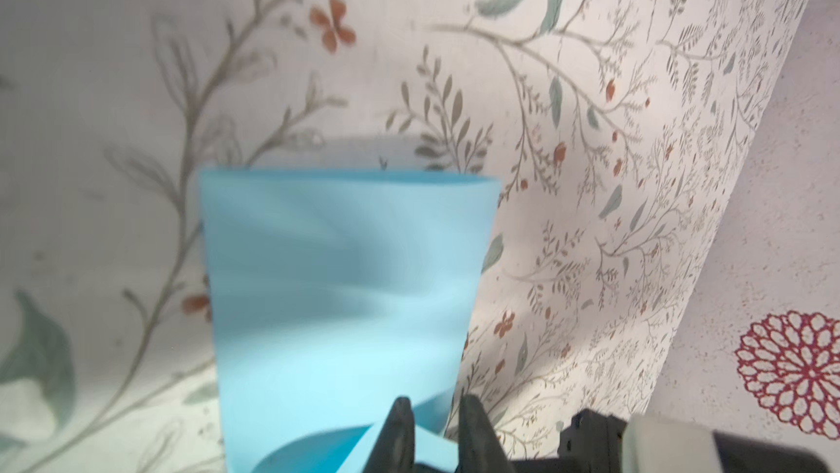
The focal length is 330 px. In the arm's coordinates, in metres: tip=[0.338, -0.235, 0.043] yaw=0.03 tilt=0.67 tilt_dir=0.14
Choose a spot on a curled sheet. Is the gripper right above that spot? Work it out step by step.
Curled sheet: pixel (345, 257)
Going straight down, the gripper lands at: (370, 338)
Gap right in the image ≈ -0.006 m
Gap up in the image ≈ 0.034 m
Image right, in the arm's axes = (cos(yaw), sin(yaw)) = (cos(0.03), sin(0.03)) = (1.000, 0.030)
Image up, in the arm's axes = (-sin(yaw), cos(yaw)) = (-0.030, 1.000)
Move = gap right · image right + gap up · image up = -0.006 · (1.000, 0.030) + 0.034 · (-0.030, 1.000) = (-0.007, 0.034) m
Target = tip + move = (0.338, -0.235) + (-0.007, 0.034) = (0.331, -0.201) m
Distance to move = √((-0.007)² + 0.034²) = 0.035 m
Lined up (within 0.02 m)? 0.035 ≥ 0.02, so no
